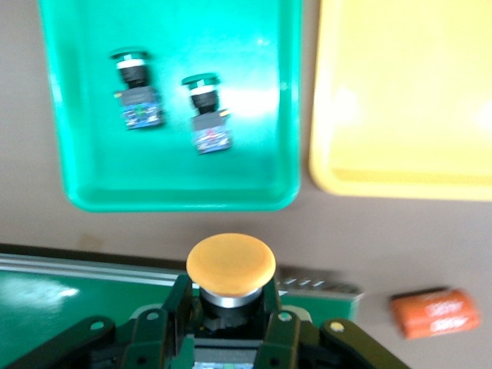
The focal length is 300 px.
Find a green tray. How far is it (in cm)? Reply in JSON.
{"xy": [254, 154], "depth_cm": 33.5}
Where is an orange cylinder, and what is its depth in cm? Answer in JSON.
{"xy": [433, 313], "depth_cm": 33.9}
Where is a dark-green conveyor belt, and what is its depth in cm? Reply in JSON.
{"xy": [46, 300], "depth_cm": 29.1}
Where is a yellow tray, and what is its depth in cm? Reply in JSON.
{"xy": [400, 154], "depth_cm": 33.5}
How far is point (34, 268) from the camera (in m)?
0.29
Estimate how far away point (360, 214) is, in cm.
35.0
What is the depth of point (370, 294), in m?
0.37
